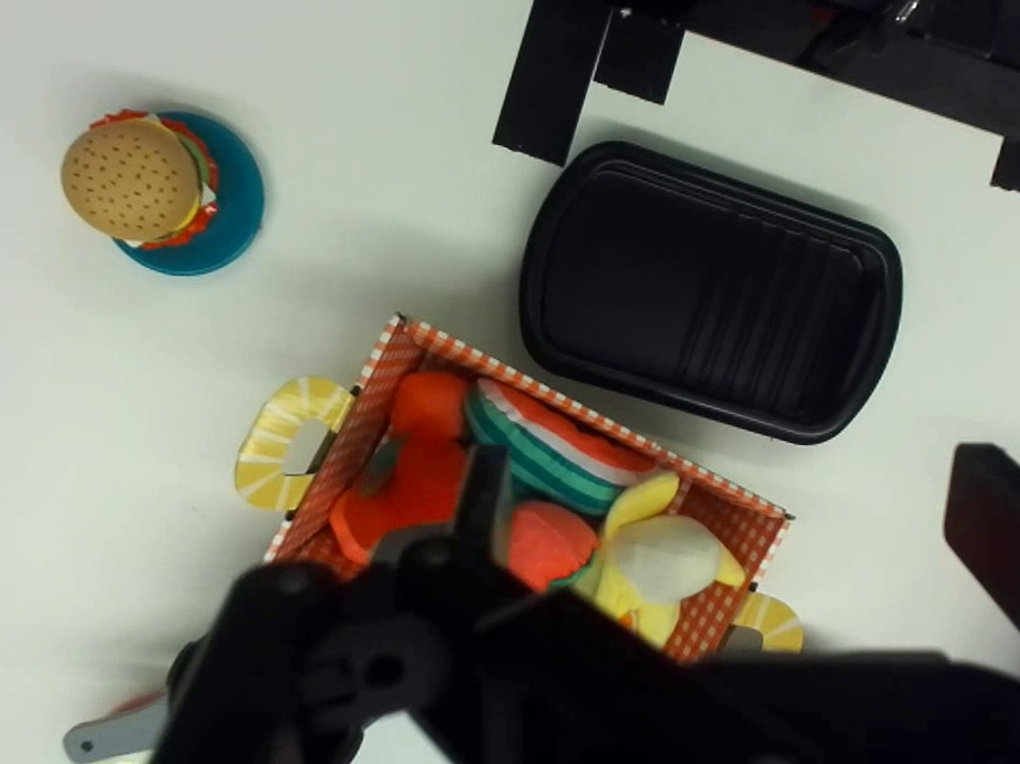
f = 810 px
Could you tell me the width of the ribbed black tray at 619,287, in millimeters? approx. 155 millimeters
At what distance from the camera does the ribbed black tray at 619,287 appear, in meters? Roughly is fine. approx. 0.55 meters
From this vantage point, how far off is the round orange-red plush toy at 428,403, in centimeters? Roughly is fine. approx. 49 centimeters
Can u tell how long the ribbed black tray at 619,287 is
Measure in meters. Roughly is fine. approx. 0.26 meters
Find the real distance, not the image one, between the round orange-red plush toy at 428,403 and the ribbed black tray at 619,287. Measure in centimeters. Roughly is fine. approx. 15 centimeters
